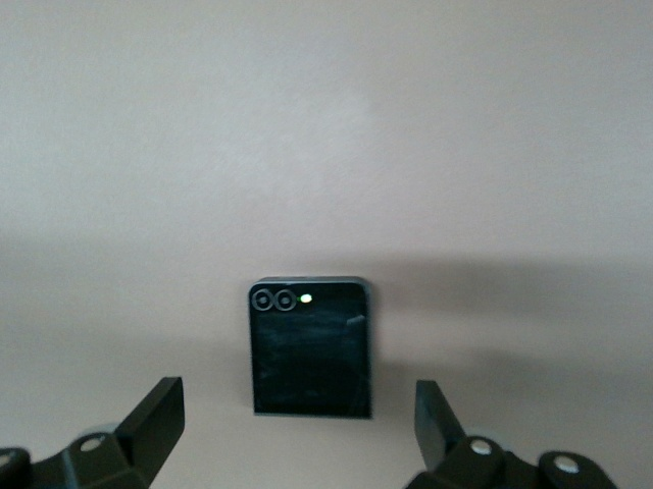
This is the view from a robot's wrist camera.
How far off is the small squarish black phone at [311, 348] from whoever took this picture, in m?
about 0.236 meters

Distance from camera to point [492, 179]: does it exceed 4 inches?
yep

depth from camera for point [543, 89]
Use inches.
about 8.5 inches

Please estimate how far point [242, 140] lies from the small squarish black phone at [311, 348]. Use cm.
about 13.4 centimeters

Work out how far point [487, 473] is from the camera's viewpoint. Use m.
about 0.095 meters

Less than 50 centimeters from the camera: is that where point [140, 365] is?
yep

